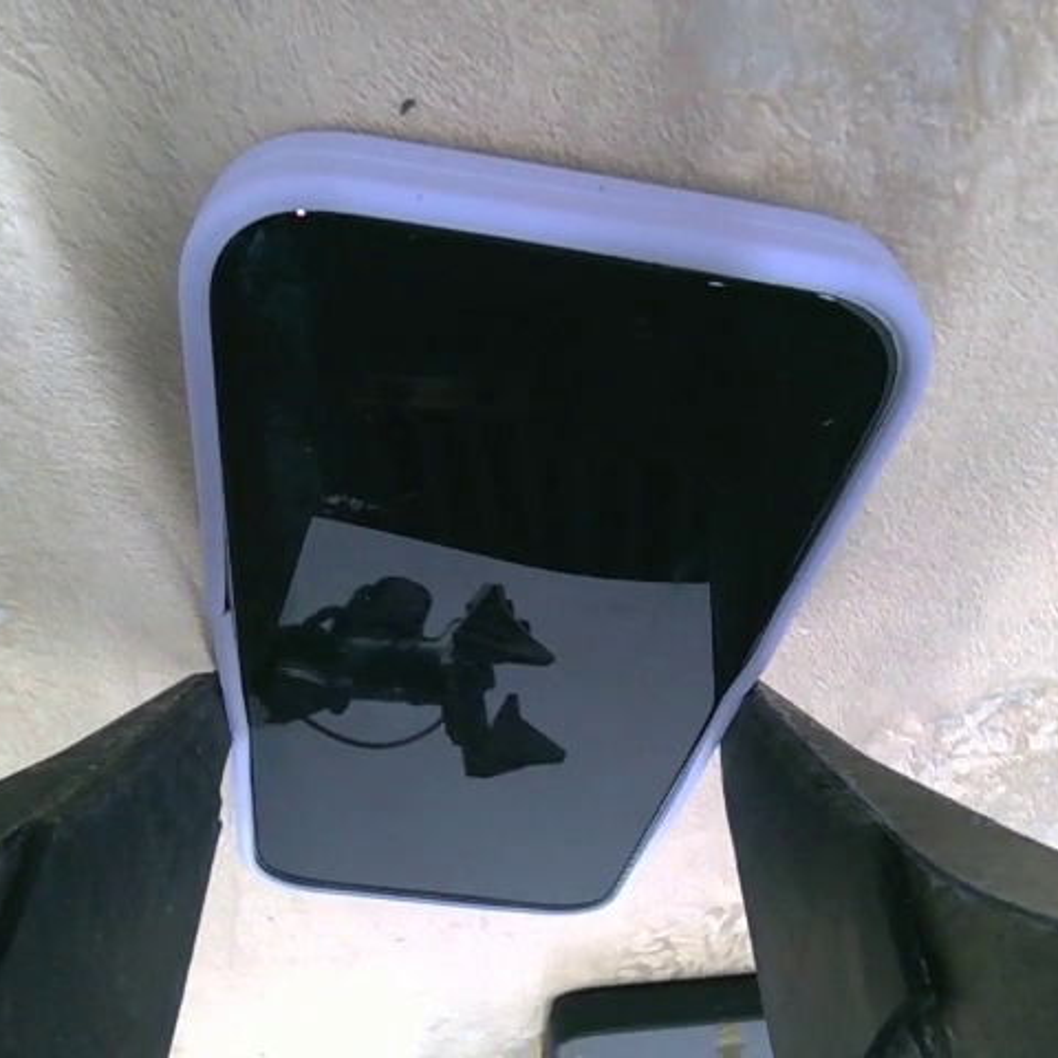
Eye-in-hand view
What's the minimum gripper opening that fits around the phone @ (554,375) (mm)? 78 millimeters
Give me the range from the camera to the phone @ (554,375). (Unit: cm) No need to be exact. 10 centimeters
